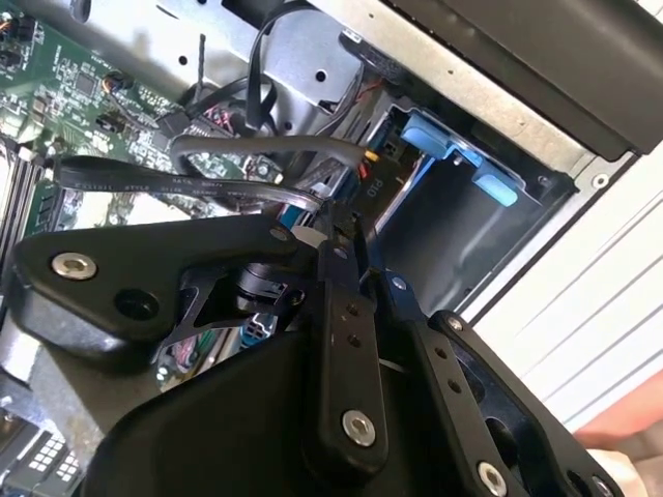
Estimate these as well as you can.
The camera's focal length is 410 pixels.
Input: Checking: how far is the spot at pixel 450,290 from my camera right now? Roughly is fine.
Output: 19 centimetres
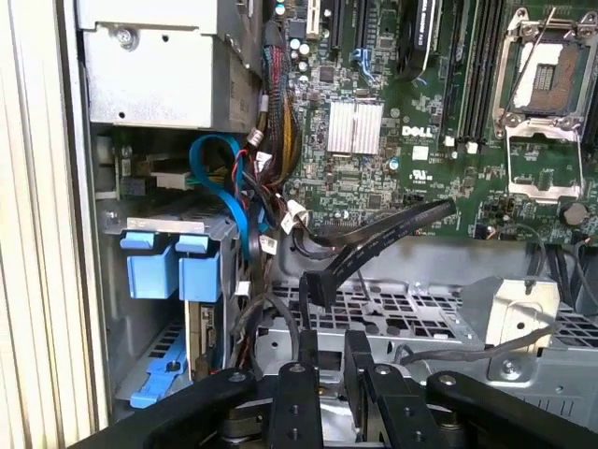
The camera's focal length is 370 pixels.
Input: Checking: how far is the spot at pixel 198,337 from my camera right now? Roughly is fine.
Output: 23 centimetres
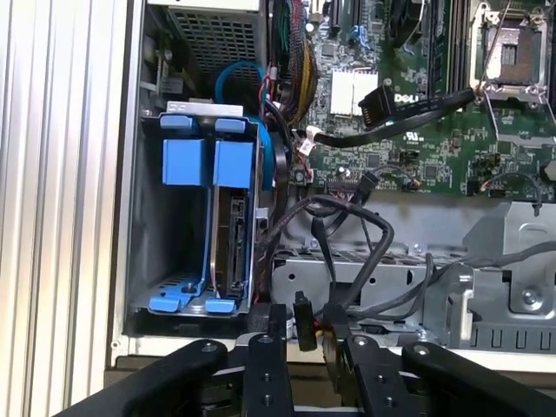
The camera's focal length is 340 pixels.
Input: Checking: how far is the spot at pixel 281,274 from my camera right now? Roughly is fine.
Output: 25 centimetres
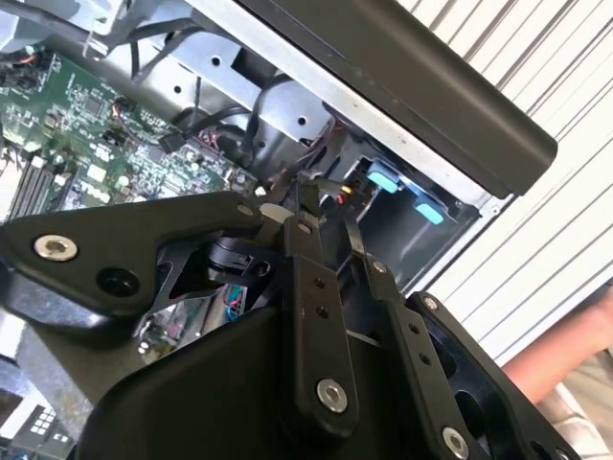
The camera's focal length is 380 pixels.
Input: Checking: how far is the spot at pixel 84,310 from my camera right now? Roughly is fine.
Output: 6 centimetres
